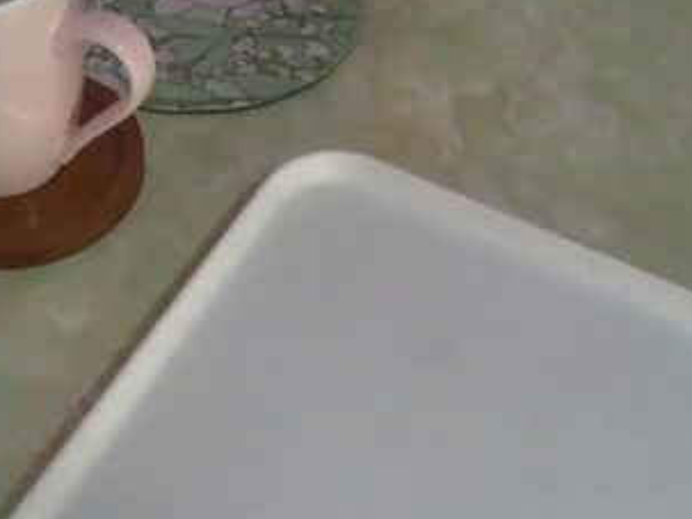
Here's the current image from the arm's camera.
Q1. what is distance between the point at <503, 412> and the point at <309, 508>
a. 4.6 centimetres b. 2.6 centimetres c. 8.0 centimetres d. 1.5 centimetres
A1. c

Q2. need distance the point at <400, 293> to the point at <599, 8>
a. 40.6 centimetres b. 12.6 centimetres c. 72.7 centimetres d. 22.6 centimetres
A2. d

Q3. Estimate the camera's range to the point at <599, 8>.
a. 154.3 centimetres b. 49.1 centimetres c. 87.1 centimetres
A3. b

Q4. Say whether the point at <503, 412> is located less than 50 centimetres from the camera that shot this.
a. Yes b. No
A4. a

